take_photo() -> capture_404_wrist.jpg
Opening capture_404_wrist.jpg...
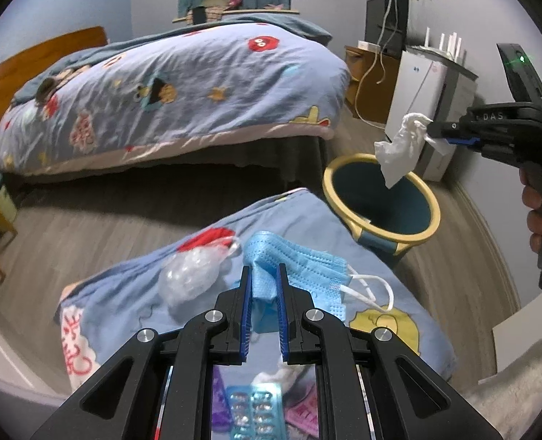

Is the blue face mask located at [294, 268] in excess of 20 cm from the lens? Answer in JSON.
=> {"result": false}
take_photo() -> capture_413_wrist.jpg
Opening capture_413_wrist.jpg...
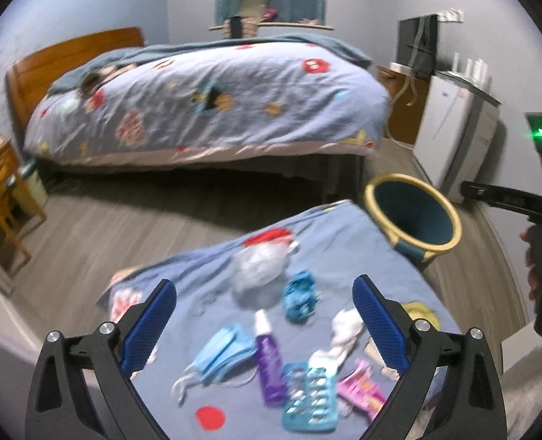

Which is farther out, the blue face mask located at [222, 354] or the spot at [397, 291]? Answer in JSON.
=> {"result": "spot at [397, 291]"}
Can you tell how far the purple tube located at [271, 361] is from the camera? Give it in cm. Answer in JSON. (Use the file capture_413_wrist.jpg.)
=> {"result_cm": 23.2}
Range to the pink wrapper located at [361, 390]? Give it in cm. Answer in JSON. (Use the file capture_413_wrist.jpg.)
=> {"result_cm": 20.6}
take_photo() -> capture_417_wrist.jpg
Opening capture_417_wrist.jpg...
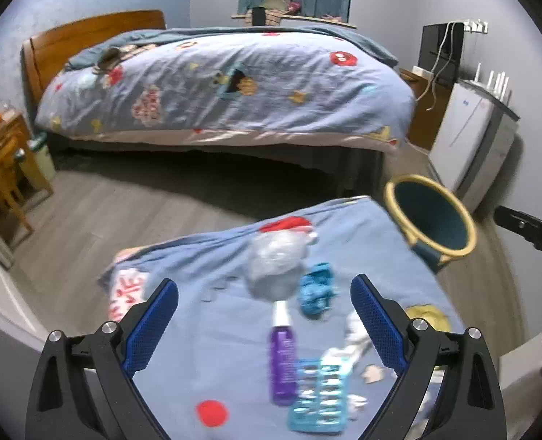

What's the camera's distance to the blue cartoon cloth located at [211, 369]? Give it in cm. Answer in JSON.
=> {"result_cm": 21.8}
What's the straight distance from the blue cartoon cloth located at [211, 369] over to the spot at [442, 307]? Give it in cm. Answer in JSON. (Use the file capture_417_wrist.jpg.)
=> {"result_cm": 36.8}
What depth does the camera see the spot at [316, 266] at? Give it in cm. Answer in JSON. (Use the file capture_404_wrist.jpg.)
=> {"result_cm": 13.1}
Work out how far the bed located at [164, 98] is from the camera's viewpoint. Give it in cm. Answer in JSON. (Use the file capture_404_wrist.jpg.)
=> {"result_cm": 48.2}
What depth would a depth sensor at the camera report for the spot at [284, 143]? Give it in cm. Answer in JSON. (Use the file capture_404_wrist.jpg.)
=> {"result_cm": 55.1}
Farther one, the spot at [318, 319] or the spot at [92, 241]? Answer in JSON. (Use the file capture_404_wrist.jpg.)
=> {"result": "spot at [92, 241]"}
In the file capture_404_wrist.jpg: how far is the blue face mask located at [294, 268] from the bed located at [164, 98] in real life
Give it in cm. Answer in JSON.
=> {"result_cm": 58.1}
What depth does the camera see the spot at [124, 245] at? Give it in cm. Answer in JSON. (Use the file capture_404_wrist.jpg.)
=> {"result_cm": 59.9}
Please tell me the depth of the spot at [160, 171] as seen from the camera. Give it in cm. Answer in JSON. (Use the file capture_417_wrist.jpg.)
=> {"result_cm": 85.8}
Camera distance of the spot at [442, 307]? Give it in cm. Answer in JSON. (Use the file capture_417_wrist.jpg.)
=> {"result_cm": 27.4}
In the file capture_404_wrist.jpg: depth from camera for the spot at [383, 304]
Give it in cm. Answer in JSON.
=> {"result_cm": 27.2}
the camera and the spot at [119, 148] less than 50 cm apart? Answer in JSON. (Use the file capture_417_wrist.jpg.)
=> {"result": false}
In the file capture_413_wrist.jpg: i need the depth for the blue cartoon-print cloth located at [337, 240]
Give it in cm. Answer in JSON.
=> {"result_cm": 39.8}
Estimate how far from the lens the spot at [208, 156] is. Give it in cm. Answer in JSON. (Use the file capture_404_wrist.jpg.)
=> {"result_cm": 60.3}
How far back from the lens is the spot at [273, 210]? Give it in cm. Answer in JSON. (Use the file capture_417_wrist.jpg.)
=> {"result_cm": 74.4}
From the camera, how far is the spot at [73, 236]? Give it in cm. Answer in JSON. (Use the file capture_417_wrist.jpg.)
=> {"result_cm": 59.3}
